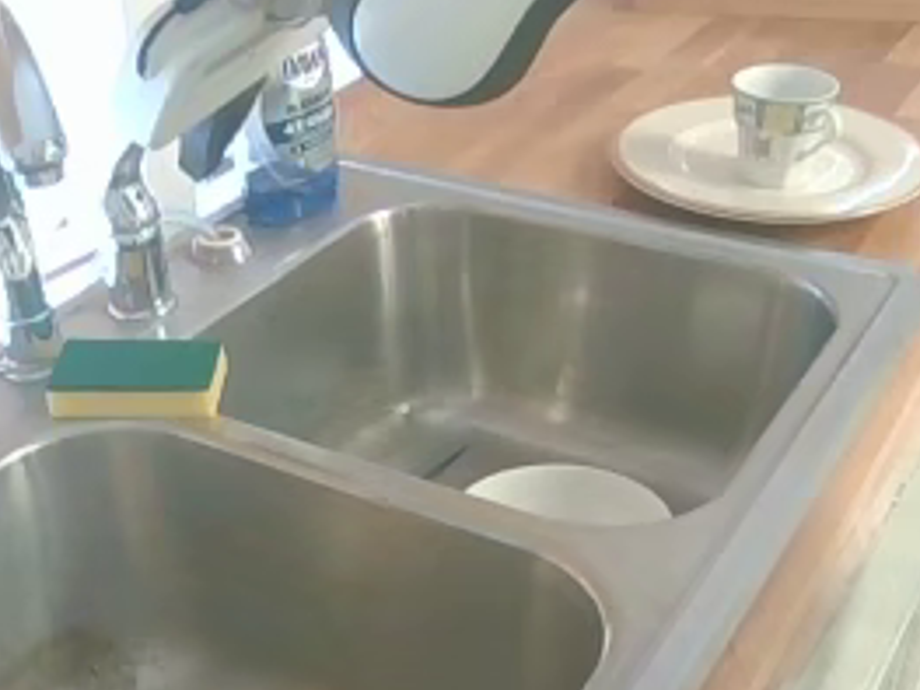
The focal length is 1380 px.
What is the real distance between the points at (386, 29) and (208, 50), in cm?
14.1
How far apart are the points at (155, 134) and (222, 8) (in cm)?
7.4
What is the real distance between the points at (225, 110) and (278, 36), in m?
0.059
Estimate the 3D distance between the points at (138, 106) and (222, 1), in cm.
6.9
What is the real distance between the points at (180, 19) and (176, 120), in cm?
6.7
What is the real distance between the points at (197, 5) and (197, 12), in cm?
0.9
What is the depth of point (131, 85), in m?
0.712
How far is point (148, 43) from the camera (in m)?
0.680
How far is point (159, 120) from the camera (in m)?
0.718
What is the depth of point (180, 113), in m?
0.732
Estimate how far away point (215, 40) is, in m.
0.702
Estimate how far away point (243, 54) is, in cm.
74.9
